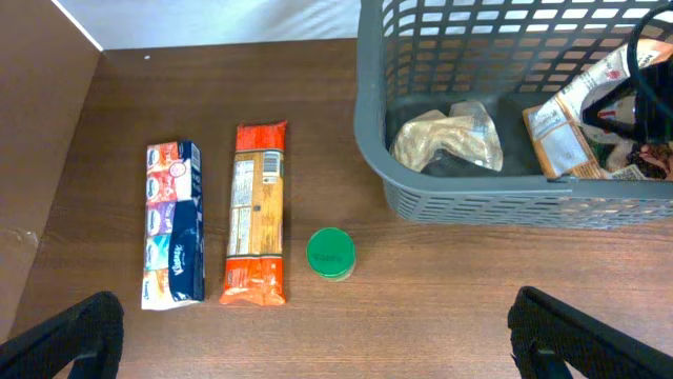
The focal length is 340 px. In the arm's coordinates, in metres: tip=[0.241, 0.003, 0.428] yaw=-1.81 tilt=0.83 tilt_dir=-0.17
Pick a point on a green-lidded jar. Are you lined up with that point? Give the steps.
Green-lidded jar: at (330, 247)
Where the gripper would land if lowered vertically: (357, 321)
Gap right in the image ≈ -0.034 m
Gap up in the image ≈ 0.093 m
Image right, in the arm's axes = (cos(yaw), sin(yaw)) = (cos(-1.81), sin(-1.81)) = (-0.237, -0.972)
Image up, in the arm's axes = (-sin(yaw), cos(yaw)) = (0.972, -0.237)
Move = gap right × image right + gap up × image up = -0.034 × (-0.237, -0.972) + 0.093 × (0.972, -0.237) = (0.098, 0.011) m
Goal = tip + move = (0.241, 0.003) + (0.098, 0.011) = (0.339, 0.014) m
Distance to move = √(0.098² + 0.011²) = 0.099 m
Lined up (within 0.02 m)? 0.099 ≥ 0.02, so no
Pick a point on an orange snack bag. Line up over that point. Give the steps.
Orange snack bag: at (253, 268)
Where the gripper would land if lowered vertically: (357, 321)
Gap right in the image ≈ -0.154 m
Gap up in the image ≈ 0.073 m
Image right, in the arm's axes = (cos(yaw), sin(yaw)) = (cos(-1.81), sin(-1.81)) = (-0.237, -0.972)
Image up, in the arm's axes = (-sin(yaw), cos(yaw)) = (0.972, -0.237)
Move = gap right × image right + gap up × image up = -0.154 × (-0.237, -0.972) + 0.073 × (0.972, -0.237) = (0.107, 0.132) m
Goal = tip + move = (0.241, 0.003) + (0.107, 0.132) = (0.348, 0.135) m
Distance to move = √(0.107² + 0.132²) = 0.170 m
Already lined up (within 0.02 m)? 0.170 ≥ 0.02, so no
